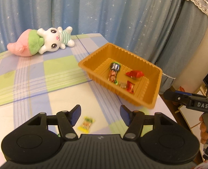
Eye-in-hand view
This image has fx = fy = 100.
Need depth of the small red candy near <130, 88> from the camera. The distance between the lens and the small red candy near <130, 88> is 0.351 m.
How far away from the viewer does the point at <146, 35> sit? The distance from the camera to the point at <146, 35> is 1.009 m.
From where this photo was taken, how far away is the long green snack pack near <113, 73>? In camera coordinates, the long green snack pack near <113, 73> has a depth of 0.370 m.
